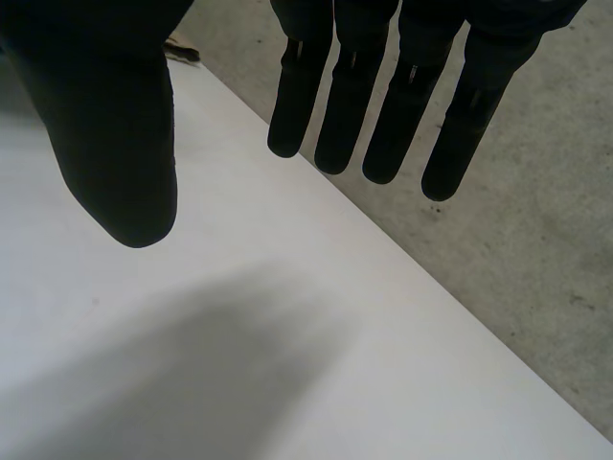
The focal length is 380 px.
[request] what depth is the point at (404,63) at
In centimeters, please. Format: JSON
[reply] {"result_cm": 12.9}
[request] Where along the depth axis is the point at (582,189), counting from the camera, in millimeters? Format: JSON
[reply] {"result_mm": 454}
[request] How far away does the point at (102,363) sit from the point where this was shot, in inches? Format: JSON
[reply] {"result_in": 7.6}
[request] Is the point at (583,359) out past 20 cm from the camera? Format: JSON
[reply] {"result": true}
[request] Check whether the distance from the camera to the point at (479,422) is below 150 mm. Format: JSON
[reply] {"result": false}
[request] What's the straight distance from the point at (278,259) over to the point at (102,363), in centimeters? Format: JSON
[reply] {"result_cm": 17.1}
